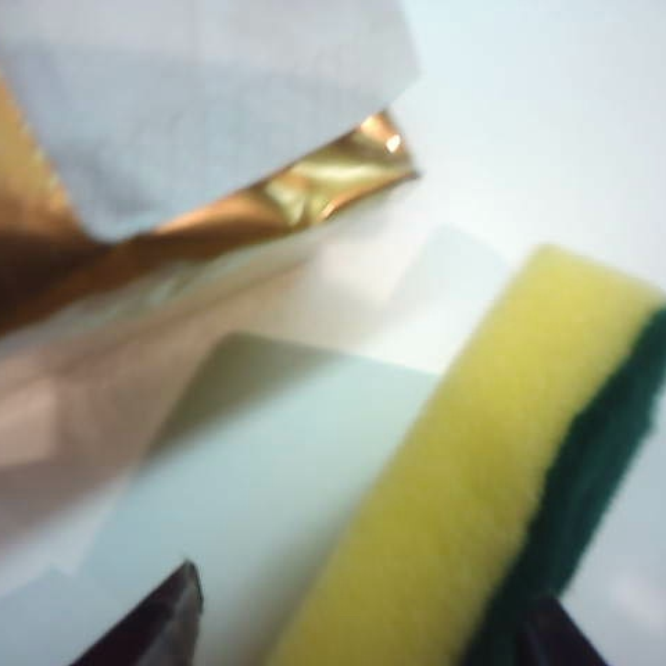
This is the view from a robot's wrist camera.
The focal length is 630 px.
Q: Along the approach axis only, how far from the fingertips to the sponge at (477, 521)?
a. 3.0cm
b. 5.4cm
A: b. 5.4cm
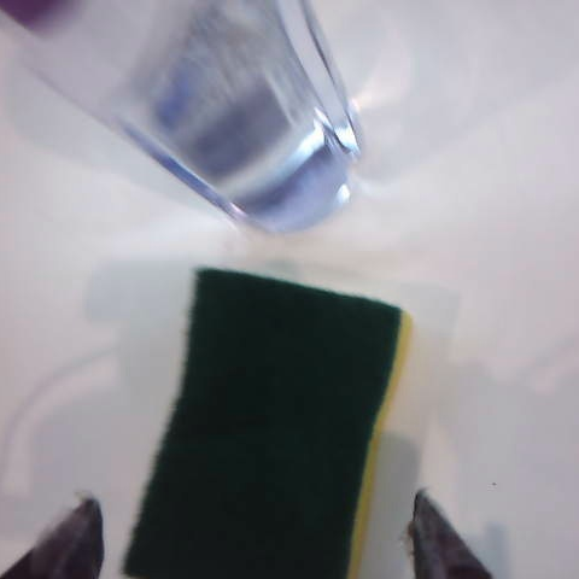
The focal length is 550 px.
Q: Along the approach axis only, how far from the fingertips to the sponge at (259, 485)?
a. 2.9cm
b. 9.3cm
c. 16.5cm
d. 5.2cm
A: d. 5.2cm
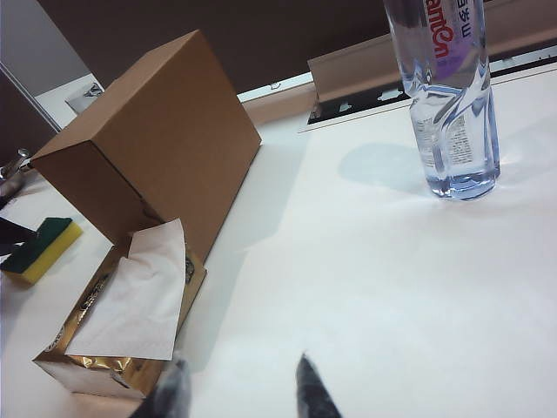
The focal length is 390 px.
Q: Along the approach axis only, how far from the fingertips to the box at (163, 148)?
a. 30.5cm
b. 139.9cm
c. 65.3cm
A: a. 30.5cm
